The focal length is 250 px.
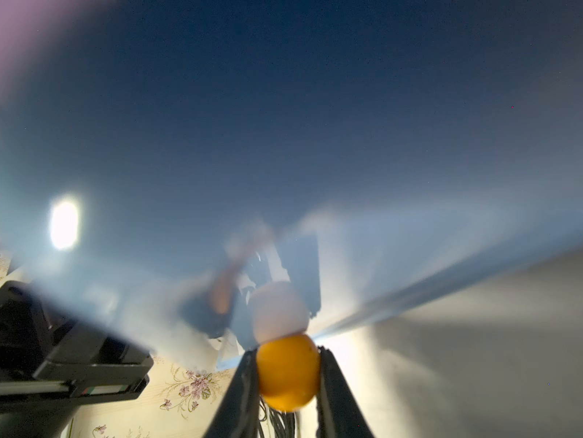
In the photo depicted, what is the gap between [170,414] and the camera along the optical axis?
23.45 inches

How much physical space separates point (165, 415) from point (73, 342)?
0.629 meters

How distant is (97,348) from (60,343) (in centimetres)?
2.2

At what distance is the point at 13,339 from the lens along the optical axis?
0.391 ft

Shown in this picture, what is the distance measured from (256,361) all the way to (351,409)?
34 millimetres

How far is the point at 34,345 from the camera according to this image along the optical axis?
0.400 ft

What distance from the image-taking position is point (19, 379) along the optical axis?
4.70 inches

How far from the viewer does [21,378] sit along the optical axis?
0.393ft

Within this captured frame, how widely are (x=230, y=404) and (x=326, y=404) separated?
0.087 feet

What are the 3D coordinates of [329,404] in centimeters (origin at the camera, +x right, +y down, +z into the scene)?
(1.0, 4.7, 6.7)

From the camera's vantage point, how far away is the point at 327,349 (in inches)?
3.48

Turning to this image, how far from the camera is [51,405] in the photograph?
0.446 ft

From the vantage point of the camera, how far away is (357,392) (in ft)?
0.362

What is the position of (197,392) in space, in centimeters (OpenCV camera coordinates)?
(-24.4, 41.8, 62.8)

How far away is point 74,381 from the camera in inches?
5.46

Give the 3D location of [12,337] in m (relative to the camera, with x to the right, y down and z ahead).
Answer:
(-0.141, 0.055, 0.119)
